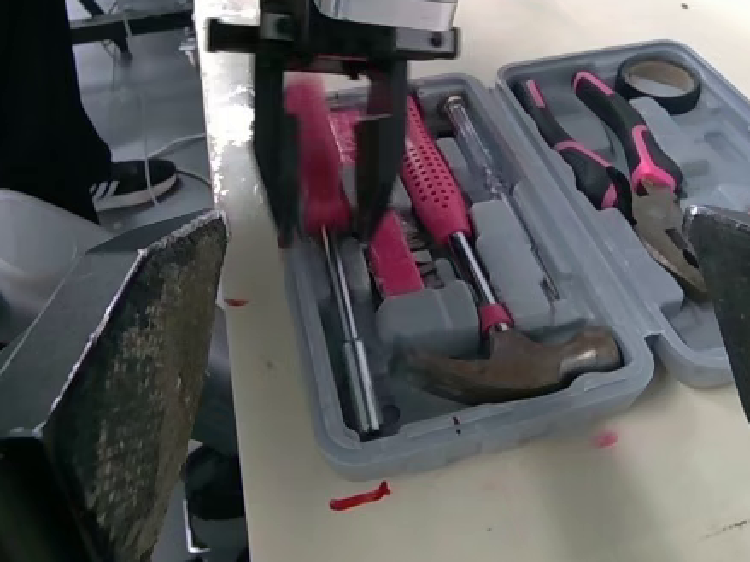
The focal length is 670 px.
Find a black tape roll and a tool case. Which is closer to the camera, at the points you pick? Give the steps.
Black tape roll: pixel (653, 77), depth: about 35.8 cm
Tool case: pixel (744, 159), depth: about 31.0 cm
Comparison: 31.0 < 35.8
Answer: tool case
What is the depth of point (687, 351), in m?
0.234
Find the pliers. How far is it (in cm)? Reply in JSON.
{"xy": [644, 197], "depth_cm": 28.8}
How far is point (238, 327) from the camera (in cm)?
26.4
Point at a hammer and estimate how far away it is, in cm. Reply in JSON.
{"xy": [520, 368], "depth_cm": 23.0}
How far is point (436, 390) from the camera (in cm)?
22.9
